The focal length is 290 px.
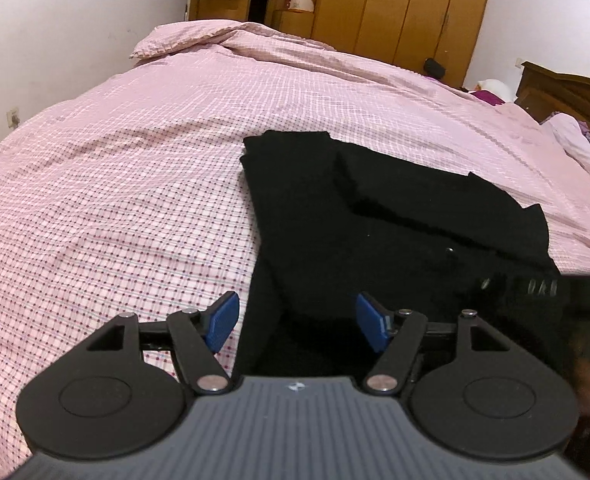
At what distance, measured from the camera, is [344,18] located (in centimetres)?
209.3

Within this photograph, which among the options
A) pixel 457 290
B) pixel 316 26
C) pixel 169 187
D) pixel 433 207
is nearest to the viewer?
pixel 457 290

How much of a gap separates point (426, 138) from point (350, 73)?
53.1 cm

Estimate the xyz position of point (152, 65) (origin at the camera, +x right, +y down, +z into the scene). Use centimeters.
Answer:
(-43.3, -51.7, 66.6)

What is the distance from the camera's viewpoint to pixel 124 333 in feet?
0.27

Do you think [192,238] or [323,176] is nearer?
[192,238]

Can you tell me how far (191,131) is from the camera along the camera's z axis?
0.35 m

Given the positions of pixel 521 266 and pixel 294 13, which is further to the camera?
pixel 294 13

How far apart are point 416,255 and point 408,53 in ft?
9.61

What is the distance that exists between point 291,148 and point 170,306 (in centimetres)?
24.1

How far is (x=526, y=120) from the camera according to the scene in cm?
103.9

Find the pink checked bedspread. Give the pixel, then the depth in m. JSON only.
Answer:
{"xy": [126, 162], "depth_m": 0.287}

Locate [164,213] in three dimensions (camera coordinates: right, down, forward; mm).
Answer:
(-116, -23, 236)

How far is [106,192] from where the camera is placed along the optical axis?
24.2 centimetres

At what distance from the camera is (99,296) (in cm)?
17.1

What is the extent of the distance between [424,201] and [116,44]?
2439 millimetres

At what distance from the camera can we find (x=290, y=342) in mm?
168

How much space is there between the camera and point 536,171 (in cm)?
59.4
